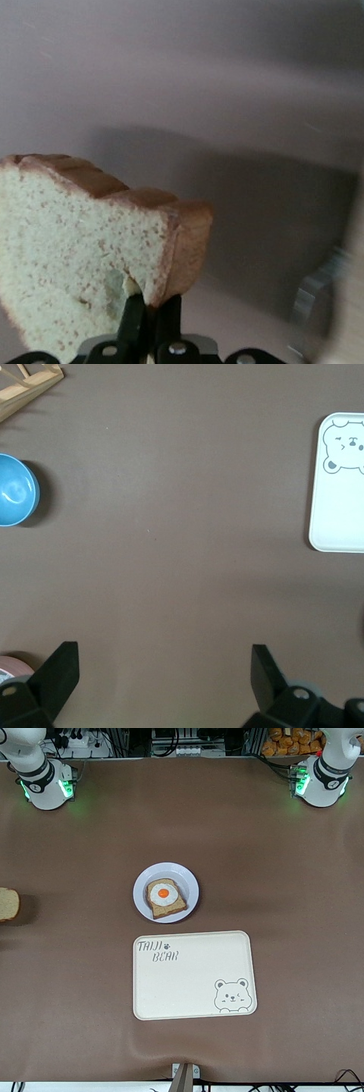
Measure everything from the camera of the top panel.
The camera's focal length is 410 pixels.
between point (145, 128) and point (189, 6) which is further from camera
point (145, 128)
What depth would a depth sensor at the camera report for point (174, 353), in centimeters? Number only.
12
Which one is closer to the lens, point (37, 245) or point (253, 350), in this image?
point (253, 350)
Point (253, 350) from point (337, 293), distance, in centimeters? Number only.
14
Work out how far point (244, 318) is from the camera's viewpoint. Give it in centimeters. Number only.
29
